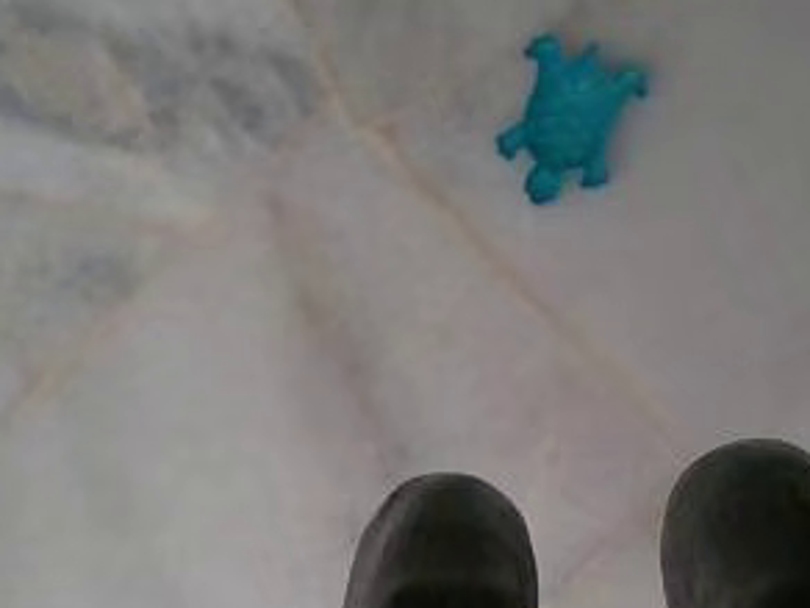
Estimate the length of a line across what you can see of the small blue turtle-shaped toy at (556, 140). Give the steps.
Real size: about 9.2 cm
Endpoints: (531, 198), (597, 48)
Size in the image = sqrt((597 - 531)^2 + (198 - 48)^2) = 164 px
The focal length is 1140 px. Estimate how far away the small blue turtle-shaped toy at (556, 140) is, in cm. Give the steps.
Depth = focal length * real size / size in the image = 1140 * 9.2 / 164 = 64.0 cm
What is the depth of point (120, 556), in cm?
69.8
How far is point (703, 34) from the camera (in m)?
0.65
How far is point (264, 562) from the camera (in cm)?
68.6
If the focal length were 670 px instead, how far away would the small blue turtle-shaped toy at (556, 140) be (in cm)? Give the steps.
Depth = focal length * real size / size in the image = 670 * 9.2 / 164 = 37.6 cm
